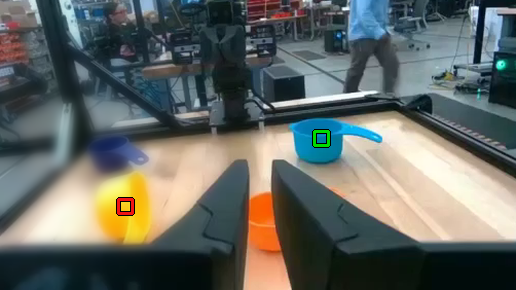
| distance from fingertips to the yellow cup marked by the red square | 33 centimetres. |
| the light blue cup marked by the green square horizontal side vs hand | Right. |
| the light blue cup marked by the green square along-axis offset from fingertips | 40 centimetres. |
